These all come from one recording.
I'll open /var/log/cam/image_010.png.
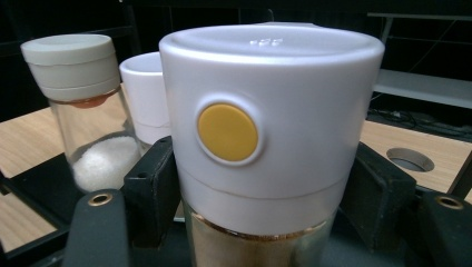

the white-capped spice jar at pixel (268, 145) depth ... 4.6cm
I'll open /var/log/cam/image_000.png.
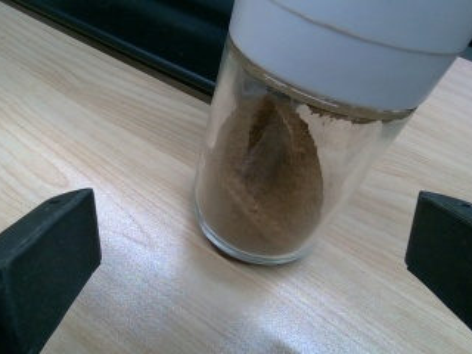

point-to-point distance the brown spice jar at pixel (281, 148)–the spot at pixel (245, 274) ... 6.4cm
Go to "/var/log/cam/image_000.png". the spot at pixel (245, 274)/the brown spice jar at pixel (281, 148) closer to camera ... the brown spice jar at pixel (281, 148)
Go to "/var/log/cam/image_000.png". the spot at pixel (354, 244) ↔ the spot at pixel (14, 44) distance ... 24.5cm
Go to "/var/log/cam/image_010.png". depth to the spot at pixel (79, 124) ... 18.5cm
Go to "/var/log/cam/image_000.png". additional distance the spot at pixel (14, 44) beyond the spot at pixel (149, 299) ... 9.3cm
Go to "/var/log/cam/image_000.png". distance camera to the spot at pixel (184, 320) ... 11.3cm
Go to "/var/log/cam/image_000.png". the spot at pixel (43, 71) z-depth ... 19.5cm
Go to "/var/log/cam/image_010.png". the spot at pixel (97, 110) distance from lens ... 18.6cm
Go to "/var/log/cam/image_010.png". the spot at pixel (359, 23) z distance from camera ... 157.9cm
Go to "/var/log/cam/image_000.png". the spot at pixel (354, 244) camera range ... 15.8cm
